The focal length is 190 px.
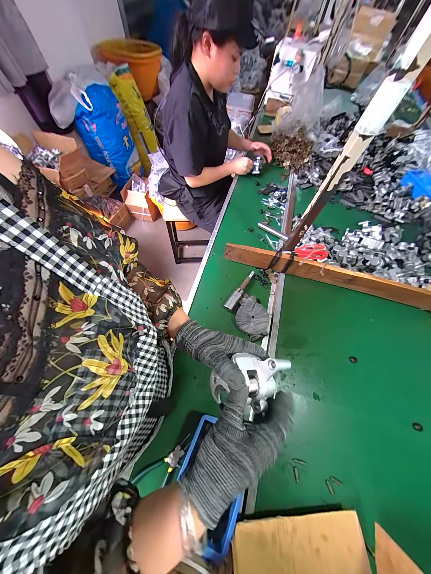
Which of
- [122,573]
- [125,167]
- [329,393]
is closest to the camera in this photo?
[122,573]

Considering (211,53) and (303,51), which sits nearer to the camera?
(211,53)

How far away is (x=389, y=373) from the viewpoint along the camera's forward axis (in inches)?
22.36

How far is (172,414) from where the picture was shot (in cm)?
49.1

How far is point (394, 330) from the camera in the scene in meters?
0.631

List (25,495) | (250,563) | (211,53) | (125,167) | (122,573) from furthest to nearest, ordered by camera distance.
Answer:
(125,167), (211,53), (250,563), (122,573), (25,495)

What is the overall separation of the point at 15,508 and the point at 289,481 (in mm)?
551

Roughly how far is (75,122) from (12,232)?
1.832 m

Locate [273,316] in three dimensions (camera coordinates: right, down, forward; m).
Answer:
(0.189, 0.096, 0.615)

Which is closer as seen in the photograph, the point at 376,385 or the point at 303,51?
the point at 376,385

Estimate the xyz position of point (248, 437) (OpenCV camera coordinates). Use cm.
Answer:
(3.7, 16.8, 21.1)

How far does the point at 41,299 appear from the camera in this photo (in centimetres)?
16.1

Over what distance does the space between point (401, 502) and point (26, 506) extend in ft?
2.499

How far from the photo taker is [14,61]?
3.415 feet

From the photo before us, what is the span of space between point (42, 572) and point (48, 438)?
15.1 cm

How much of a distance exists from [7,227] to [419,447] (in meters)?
0.915

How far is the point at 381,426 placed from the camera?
0.511 metres

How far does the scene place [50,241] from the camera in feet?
0.564

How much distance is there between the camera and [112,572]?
0.532ft

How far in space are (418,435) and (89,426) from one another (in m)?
0.790

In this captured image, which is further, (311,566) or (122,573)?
(311,566)

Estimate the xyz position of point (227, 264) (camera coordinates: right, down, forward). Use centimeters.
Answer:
(4.5, -8.2, 70.2)

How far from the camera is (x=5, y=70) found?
1.008 meters
